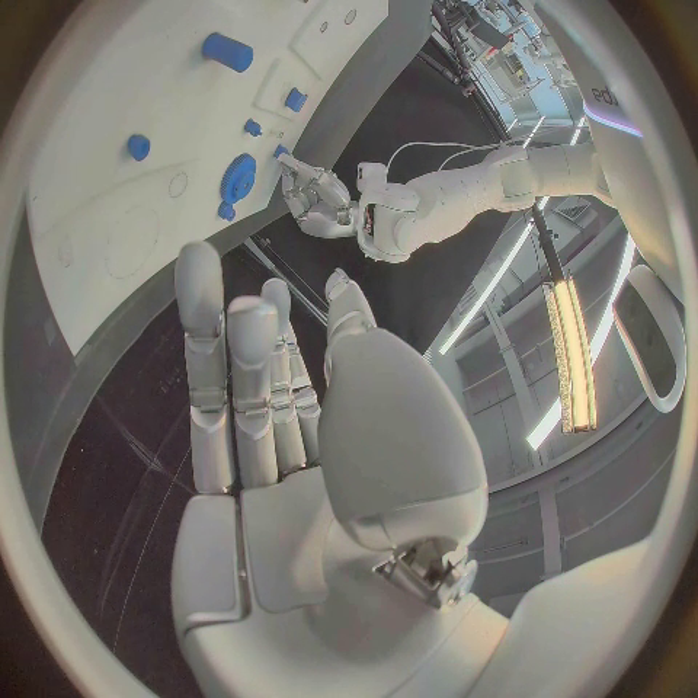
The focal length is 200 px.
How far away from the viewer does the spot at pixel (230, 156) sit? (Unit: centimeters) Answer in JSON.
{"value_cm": 17.3}
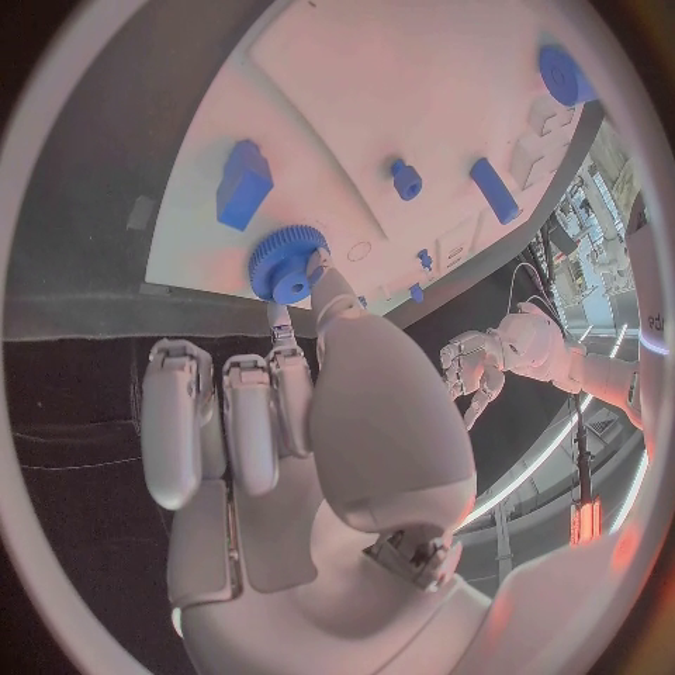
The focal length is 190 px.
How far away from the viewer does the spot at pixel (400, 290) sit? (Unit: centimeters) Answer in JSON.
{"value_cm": 31.2}
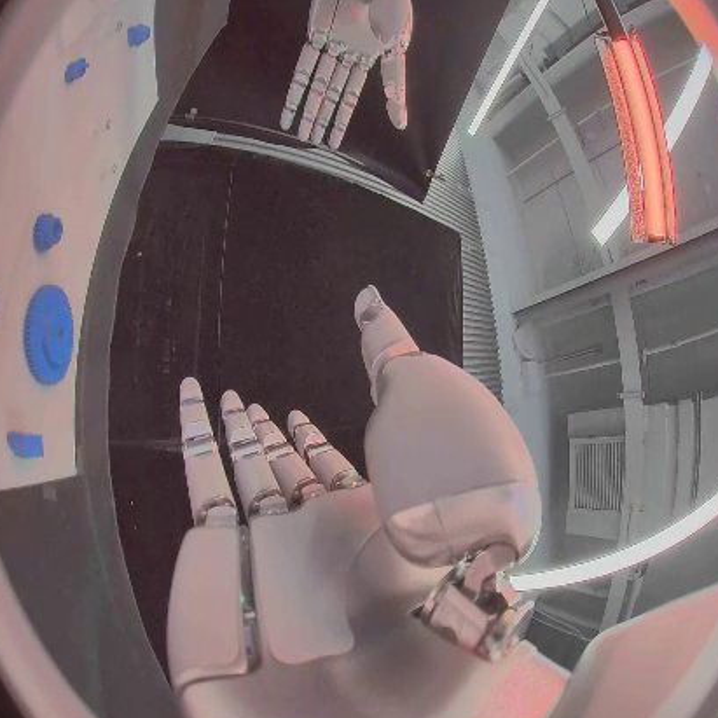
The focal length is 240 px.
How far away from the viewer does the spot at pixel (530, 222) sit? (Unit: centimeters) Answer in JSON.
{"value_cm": 183.3}
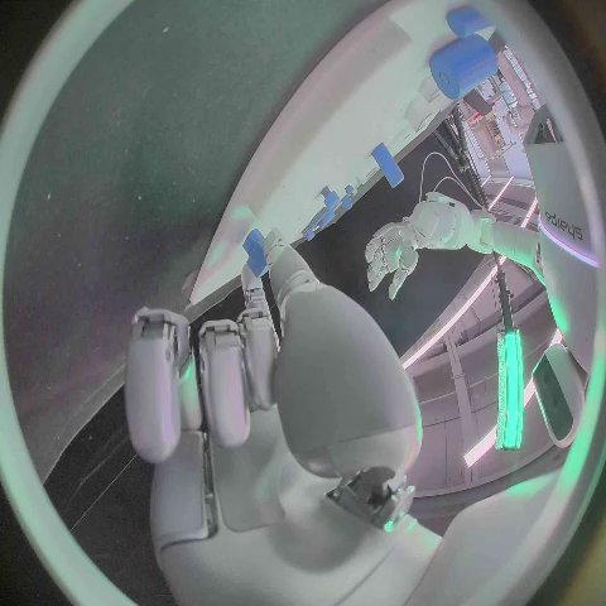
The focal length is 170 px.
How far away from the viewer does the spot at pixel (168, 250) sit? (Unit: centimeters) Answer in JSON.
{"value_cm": 7.9}
